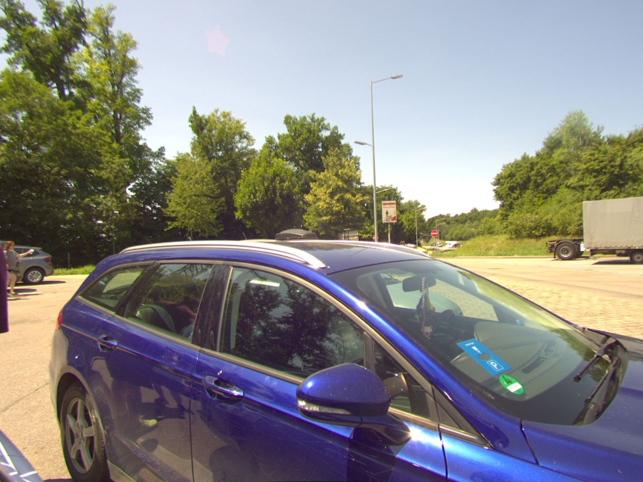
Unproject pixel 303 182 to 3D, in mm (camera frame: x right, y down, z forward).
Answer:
(-3189, -9741, 68415)

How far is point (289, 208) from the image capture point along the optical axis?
36.6 metres

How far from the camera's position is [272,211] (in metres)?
35.0

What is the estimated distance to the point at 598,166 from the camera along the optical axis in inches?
1422

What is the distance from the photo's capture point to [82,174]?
25.9 m

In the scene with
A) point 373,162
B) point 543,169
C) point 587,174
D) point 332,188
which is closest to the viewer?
point 332,188

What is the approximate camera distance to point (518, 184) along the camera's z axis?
4646 cm

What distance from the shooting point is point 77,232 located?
28498 millimetres

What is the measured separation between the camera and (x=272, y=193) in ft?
114

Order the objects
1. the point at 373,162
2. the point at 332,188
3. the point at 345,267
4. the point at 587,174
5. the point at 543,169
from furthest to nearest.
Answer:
the point at 543,169 > the point at 587,174 > the point at 373,162 > the point at 332,188 > the point at 345,267

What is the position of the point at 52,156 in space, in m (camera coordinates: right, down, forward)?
(-16.75, -5.12, 24.58)

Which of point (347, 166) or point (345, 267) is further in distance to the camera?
point (347, 166)

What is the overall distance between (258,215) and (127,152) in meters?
12.9

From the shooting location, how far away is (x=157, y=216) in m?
37.8

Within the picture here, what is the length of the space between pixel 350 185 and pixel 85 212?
20474 millimetres

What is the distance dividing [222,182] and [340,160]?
29.2m

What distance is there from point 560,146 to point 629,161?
1147 centimetres

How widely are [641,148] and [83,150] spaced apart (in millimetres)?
50130

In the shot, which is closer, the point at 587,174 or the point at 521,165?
the point at 587,174

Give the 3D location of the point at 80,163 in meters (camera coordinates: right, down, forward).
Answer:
(-16.34, -5.13, 26.82)

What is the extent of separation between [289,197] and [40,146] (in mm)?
19049

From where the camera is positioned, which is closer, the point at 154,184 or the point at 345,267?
the point at 345,267

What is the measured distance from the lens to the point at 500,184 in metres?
50.1
